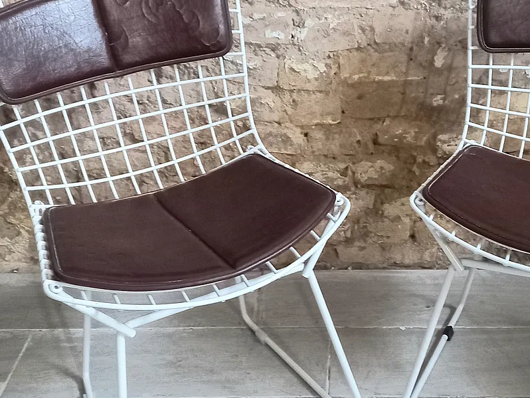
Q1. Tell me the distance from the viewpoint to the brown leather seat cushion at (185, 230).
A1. 1.57 m

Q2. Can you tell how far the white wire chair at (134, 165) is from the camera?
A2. 1.97 m

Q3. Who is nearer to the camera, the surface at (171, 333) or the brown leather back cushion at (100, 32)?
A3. the brown leather back cushion at (100, 32)

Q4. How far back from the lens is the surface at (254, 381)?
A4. 1.81 m

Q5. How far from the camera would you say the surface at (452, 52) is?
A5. 1.86 m

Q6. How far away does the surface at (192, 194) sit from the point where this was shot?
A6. 1.66 m

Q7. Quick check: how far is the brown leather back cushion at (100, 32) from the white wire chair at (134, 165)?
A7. 0.39 m

